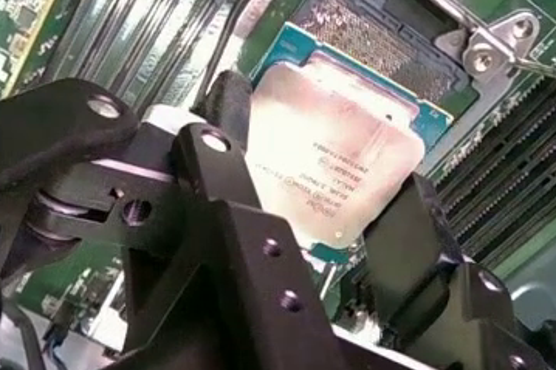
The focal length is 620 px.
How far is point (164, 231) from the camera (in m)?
0.112
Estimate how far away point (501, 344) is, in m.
0.099
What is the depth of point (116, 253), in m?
0.224
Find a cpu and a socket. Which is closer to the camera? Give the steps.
Cpu: pixel (344, 147), depth ≈ 15.0 cm
Socket: pixel (375, 33), depth ≈ 17.0 cm
Compare the depths: 15.0 < 17.0
Closer: cpu
